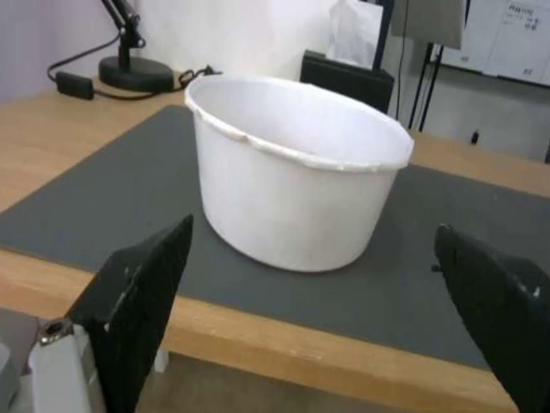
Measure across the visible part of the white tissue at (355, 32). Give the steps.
Real size ≈ 10.0 cm
Edge pixels: (331, 28), (377, 37)
Size in the image = √((377 - 331)² + (37 - 28)²) = 47 px
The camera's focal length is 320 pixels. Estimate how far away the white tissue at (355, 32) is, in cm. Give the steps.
Depth = focal length × real size / size in the image = 320 × 10.0 / 47 = 68.1 cm
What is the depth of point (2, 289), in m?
0.233
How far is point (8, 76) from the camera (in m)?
0.809
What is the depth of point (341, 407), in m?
1.226
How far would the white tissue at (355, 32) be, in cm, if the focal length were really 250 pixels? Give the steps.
Depth = focal length × real size / size in the image = 250 × 10.0 / 47 = 53.2 cm
